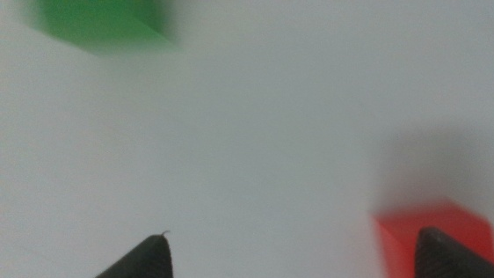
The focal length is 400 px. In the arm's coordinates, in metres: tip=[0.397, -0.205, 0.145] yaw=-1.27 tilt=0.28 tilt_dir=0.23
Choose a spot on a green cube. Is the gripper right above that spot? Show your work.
Green cube: pixel (100, 20)
Where the gripper would land: (286, 184)
Gap right in the image: about -0.095 m
Gap up in the image: about 0.095 m
Image right, in the arm's axes = (cos(yaw), sin(yaw)) = (cos(-1.27), sin(-1.27)) = (0.296, -0.955)
Image up, in the arm's axes = (-sin(yaw), cos(yaw)) = (0.955, 0.296)
Move = gap right * image right + gap up * image up = -0.095 * (0.296, -0.955) + 0.095 * (0.955, 0.296) = (0.063, 0.119) m
Target = tip + move = (0.397, -0.205) + (0.063, 0.119) = (0.460, -0.086) m
Length of the move = sqrt(0.063^2 + 0.119^2) = 0.135 m
Lined up (within 0.02 m)? 0.135 >= 0.02, so no
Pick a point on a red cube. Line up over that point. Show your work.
Red cube: pixel (403, 234)
Where the gripper would land: (286, 184)
Gap right in the image: about 0.062 m
Gap up in the image: about -0.026 m
Image right, in the arm's axes = (cos(yaw), sin(yaw)) = (cos(-1.27), sin(-1.27)) = (0.296, -0.955)
Image up, in the arm's axes = (-sin(yaw), cos(yaw)) = (0.955, 0.296)
Move = gap right * image right + gap up * image up = 0.062 * (0.296, -0.955) + (-0.026) * (0.955, 0.296) = (-0.006, -0.067) m
Target = tip + move = (0.397, -0.205) + (-0.006, -0.067) = (0.391, -0.272) m
Length of the move = sqrt((-0.006)^2 + (-0.067)^2) = 0.067 m
Lined up to begin with (within 0.02 m)? 0.067 >= 0.02, so no
